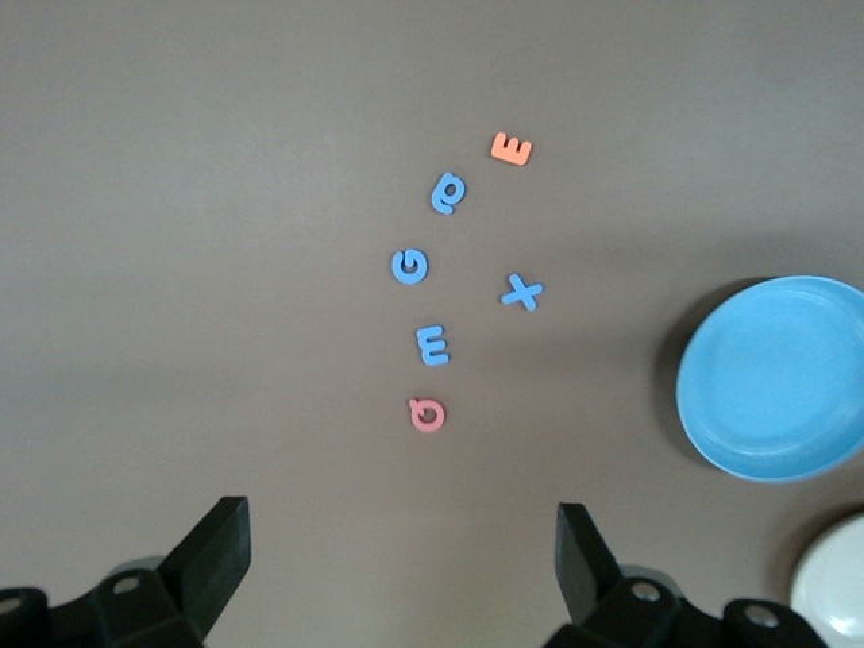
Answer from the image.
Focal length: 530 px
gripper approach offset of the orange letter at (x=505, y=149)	30.9cm
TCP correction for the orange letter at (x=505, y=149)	right: 7.0cm, then up: 19.3cm
